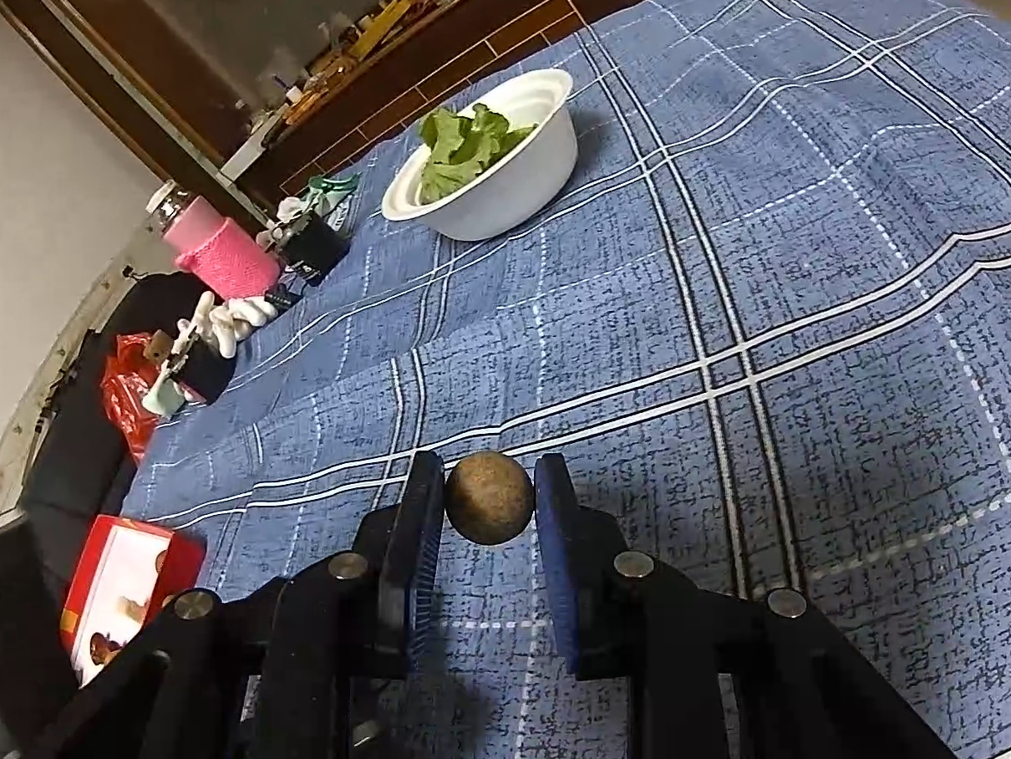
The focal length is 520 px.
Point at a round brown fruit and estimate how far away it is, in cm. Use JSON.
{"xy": [490, 498], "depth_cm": 11.2}
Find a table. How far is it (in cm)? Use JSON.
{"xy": [848, 229], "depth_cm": 16.2}
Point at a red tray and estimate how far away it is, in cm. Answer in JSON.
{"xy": [125, 576], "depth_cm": 35.7}
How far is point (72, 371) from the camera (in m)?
1.170
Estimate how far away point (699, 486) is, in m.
0.146
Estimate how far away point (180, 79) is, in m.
1.264
